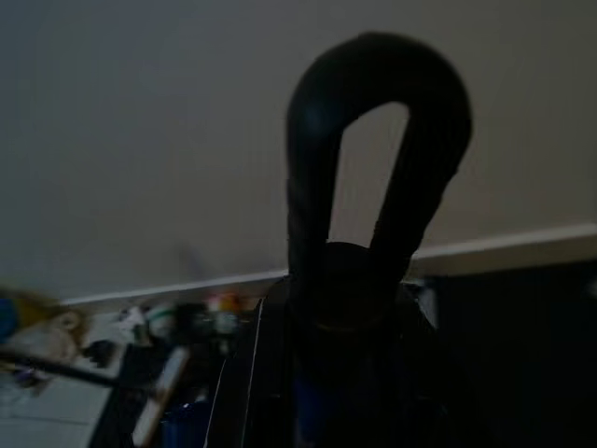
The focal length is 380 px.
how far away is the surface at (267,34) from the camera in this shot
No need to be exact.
44 centimeters
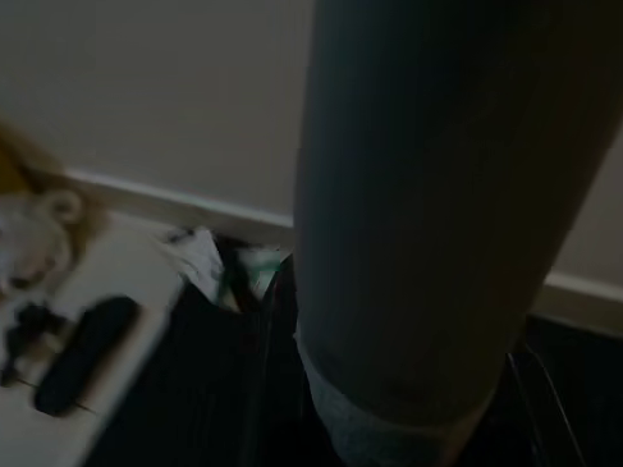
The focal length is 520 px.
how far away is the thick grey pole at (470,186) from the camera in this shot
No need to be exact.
5 centimeters
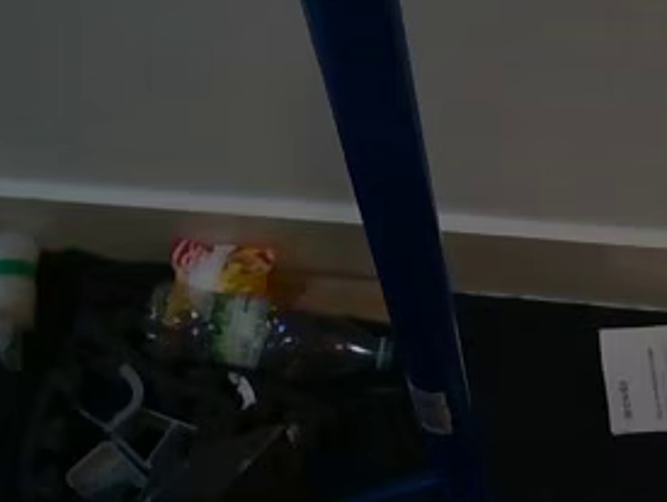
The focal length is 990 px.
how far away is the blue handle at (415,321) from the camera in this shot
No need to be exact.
31 centimeters
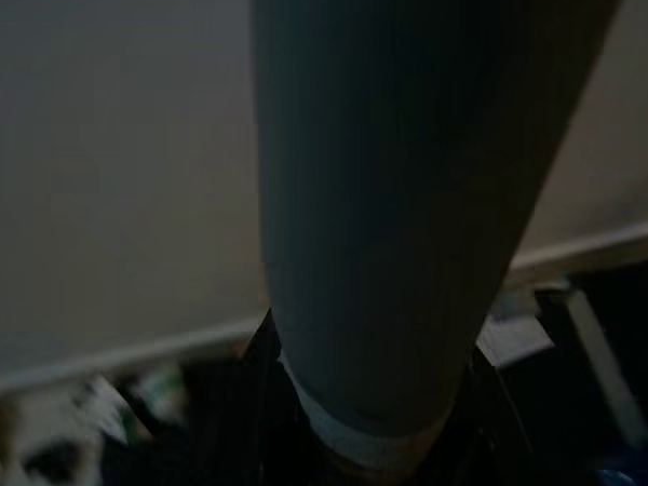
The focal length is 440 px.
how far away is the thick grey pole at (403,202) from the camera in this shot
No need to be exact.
5 centimeters
